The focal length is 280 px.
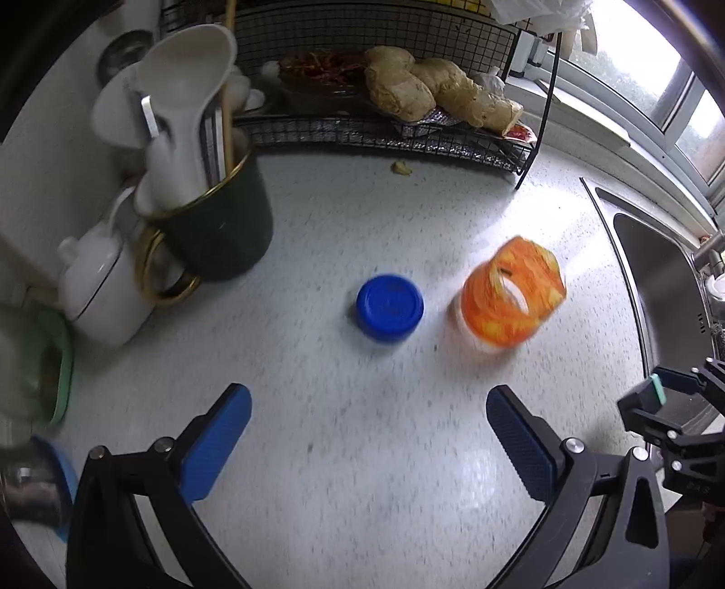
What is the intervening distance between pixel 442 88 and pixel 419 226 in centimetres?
13.0

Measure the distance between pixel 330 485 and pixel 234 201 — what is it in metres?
0.17

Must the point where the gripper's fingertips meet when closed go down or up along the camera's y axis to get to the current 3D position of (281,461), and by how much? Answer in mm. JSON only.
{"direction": "down", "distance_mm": 61}

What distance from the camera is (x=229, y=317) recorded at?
0.590ft

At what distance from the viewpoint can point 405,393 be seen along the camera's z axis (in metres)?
0.17

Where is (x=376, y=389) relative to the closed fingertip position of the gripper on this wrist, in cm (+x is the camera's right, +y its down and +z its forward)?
(0.6, 1.7, 3.6)

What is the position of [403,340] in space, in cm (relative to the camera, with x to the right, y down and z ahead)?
(2.5, 2.3, 18.0)

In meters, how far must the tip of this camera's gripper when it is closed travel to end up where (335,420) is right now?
0.05

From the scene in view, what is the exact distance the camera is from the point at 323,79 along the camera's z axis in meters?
0.20

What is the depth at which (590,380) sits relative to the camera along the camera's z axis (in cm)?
17.1

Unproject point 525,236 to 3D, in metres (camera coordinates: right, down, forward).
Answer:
(0.149, -0.064, 0.224)

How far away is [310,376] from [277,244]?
10.4 centimetres

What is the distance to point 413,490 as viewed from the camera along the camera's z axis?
0.14 metres

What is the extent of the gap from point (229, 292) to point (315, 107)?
0.18 m

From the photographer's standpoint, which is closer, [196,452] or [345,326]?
[196,452]

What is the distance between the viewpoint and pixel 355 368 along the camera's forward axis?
0.17 m

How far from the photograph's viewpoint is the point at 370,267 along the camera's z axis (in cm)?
20.1

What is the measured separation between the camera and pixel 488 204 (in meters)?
0.24

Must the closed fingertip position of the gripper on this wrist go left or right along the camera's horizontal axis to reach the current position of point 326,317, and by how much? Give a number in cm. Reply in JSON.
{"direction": "left", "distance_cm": 2.6}

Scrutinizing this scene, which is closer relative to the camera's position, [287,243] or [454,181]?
[287,243]

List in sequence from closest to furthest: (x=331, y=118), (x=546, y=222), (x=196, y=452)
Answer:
(x=196, y=452), (x=331, y=118), (x=546, y=222)

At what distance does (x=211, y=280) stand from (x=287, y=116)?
0.519 ft

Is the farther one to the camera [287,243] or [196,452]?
[287,243]

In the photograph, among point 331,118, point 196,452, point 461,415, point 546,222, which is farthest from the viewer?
point 546,222

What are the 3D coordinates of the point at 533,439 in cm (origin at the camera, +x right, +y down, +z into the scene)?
(5.1, 4.1, 6.7)

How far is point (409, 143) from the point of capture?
0.23 metres

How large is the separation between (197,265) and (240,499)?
155mm
